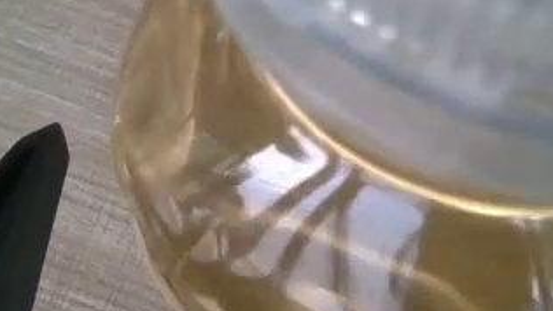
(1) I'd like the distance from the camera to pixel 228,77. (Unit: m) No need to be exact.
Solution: 0.18 m
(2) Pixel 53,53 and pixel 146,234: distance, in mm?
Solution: 69 mm
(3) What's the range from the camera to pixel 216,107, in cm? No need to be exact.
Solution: 18 cm
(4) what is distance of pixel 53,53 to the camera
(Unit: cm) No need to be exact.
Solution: 19 cm
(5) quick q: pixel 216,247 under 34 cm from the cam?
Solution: yes
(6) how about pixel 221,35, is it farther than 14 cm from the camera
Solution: yes
